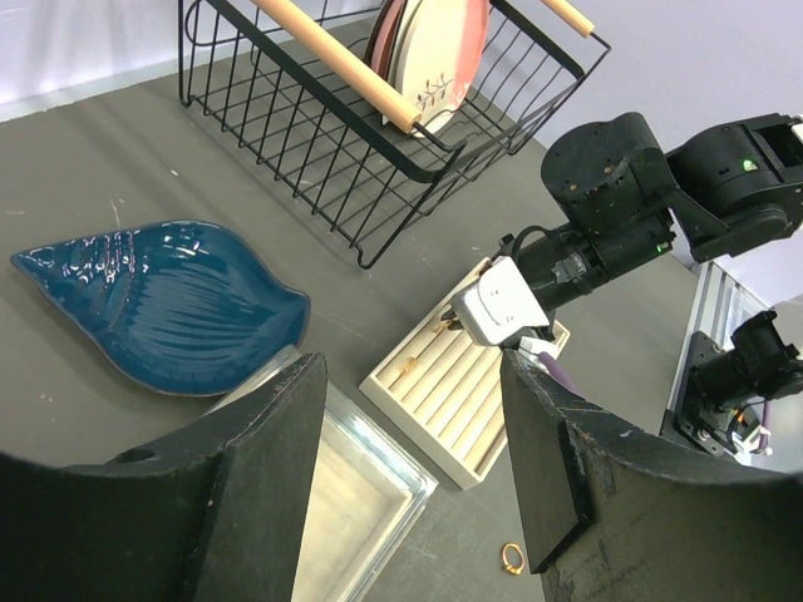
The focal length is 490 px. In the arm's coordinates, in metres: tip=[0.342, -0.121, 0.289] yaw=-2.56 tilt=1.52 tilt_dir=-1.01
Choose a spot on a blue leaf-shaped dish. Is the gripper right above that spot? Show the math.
Blue leaf-shaped dish: at (173, 297)
Spot straight below the gripper: (273, 537)
Gap right in the picture ≈ -0.115 m
Gap up in the picture ≈ 0.169 m
Picture right, in the arm's axes = (cos(yaw), sin(yaw)) = (cos(-2.56), sin(-2.56)) = (-0.836, -0.549)
Picture up, in the arm's axes = (-sin(yaw), cos(yaw)) = (0.549, -0.836)
Move = gap right × picture right + gap up × picture up = -0.115 × (-0.836, -0.549) + 0.169 × (0.549, -0.836) = (0.189, -0.078) m
Goal = tip + move = (0.342, -0.121) + (0.189, -0.078) = (0.531, -0.199) m
Length of the move = √(0.189² + (-0.078)²) = 0.204 m
Lined up (within 0.02 m)? 0.204 ≥ 0.02, so no
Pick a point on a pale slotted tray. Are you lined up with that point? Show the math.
Pale slotted tray: at (436, 385)
Spot straight below the gripper: (273, 537)
Gap right in the picture ≈ 0.128 m
Gap up in the picture ≈ 0.143 m
Picture right, in the arm's axes = (cos(yaw), sin(yaw)) = (cos(-2.56), sin(-2.56)) = (-0.836, -0.549)
Picture up, in the arm's axes = (-sin(yaw), cos(yaw)) = (0.549, -0.836)
Move = gap right × picture right + gap up × picture up = 0.128 × (-0.836, -0.549) + 0.143 × (0.549, -0.836) = (-0.029, -0.190) m
Goal = tip + move = (0.342, -0.121) + (-0.029, -0.190) = (0.313, -0.311) m
Length of the move = √((-0.029)² + (-0.190)²) = 0.192 m
Lined up (within 0.02 m)? 0.192 ≥ 0.02, so no
